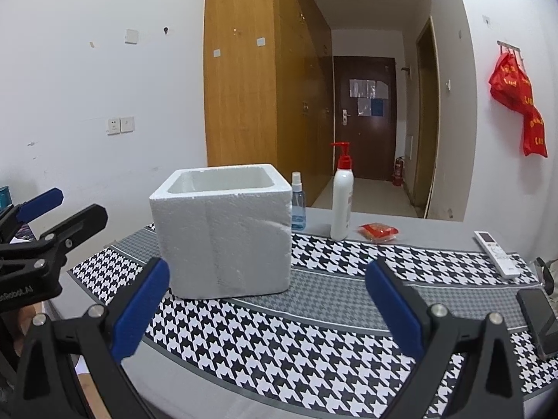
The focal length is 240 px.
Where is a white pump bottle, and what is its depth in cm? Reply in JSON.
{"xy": [341, 199], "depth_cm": 44.5}
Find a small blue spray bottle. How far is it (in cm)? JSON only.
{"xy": [298, 206], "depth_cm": 52.4}
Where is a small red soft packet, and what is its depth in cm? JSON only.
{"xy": [378, 231], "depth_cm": 45.4}
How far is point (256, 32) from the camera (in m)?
1.363
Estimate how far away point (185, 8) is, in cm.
127.2
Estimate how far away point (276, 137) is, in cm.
154.4
